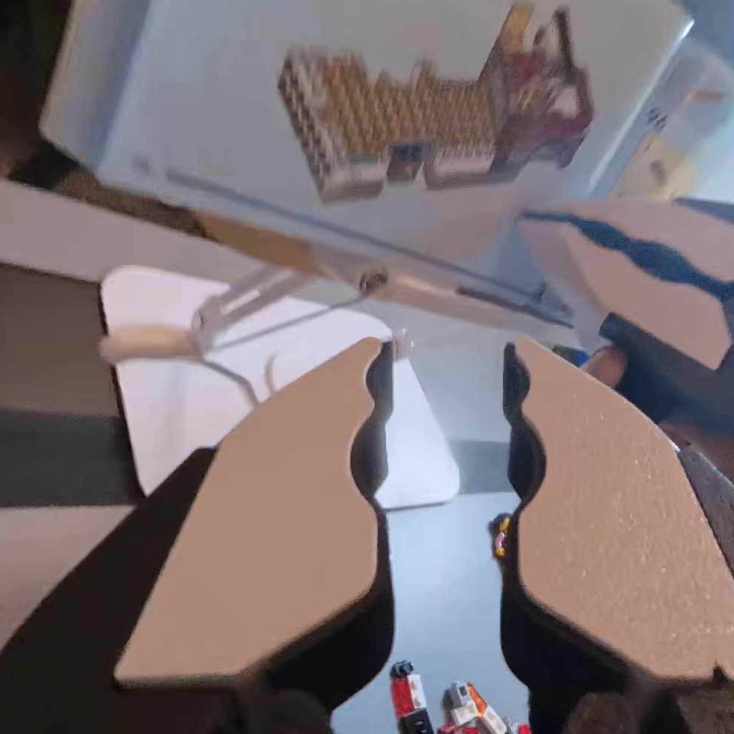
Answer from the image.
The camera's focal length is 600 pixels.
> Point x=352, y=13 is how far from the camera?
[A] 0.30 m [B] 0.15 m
[B] 0.15 m
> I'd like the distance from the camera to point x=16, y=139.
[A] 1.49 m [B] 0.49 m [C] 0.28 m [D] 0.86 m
[A] 1.49 m
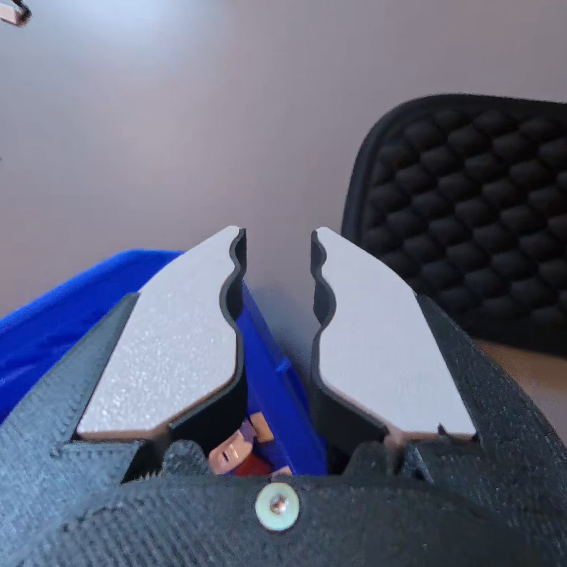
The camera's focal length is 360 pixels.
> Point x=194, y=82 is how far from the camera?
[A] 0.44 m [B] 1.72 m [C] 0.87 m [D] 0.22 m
[D] 0.22 m
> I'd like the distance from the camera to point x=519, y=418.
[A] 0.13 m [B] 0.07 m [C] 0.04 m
[B] 0.07 m
